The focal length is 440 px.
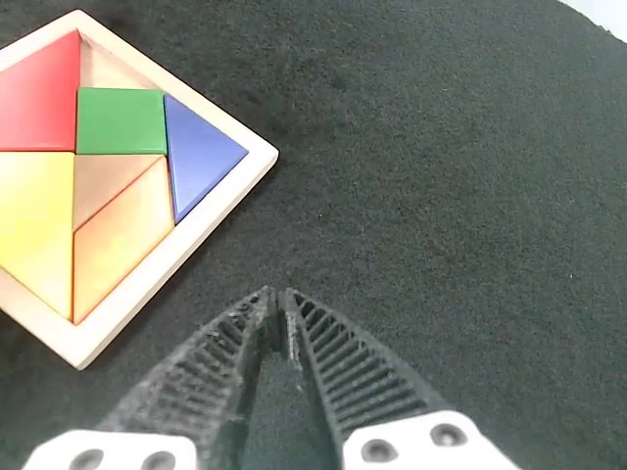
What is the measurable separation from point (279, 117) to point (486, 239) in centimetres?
12.0

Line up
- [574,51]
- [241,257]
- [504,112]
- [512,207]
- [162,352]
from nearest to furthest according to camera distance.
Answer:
[162,352] → [241,257] → [512,207] → [504,112] → [574,51]

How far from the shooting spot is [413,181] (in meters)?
0.228

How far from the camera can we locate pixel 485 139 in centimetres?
25.4

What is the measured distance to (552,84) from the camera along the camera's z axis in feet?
0.951

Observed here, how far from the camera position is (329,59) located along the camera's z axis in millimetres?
249

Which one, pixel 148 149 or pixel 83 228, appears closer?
pixel 83 228

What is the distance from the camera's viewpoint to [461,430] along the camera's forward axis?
0.266ft

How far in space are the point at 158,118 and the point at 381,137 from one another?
0.111 meters

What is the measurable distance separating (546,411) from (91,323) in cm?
18.9

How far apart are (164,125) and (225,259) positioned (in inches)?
2.70

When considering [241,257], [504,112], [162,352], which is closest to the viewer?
[162,352]

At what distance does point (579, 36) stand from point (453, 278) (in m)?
0.238

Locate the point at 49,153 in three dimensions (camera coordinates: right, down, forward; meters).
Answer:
(-0.104, -0.030, 0.181)

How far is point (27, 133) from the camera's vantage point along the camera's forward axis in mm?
181

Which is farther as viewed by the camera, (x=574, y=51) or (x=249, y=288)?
(x=574, y=51)

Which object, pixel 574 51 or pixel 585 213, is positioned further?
pixel 574 51

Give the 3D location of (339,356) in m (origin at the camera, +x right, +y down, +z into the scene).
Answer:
(0.007, 0.030, 0.102)

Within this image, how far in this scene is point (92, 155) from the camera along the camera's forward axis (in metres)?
0.185

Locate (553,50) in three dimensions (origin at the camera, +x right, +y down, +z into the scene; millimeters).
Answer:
(168, -122, 307)

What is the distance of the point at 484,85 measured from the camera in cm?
27.2

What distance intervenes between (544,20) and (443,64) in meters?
0.112

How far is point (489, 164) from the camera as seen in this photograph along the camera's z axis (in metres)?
0.246
